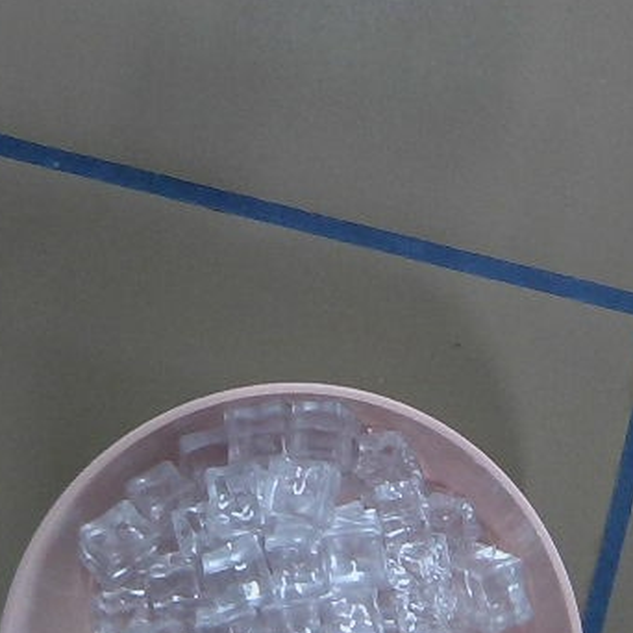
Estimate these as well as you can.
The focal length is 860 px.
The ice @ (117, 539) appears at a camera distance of 0.341 m.
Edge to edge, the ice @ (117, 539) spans 0.028 m.
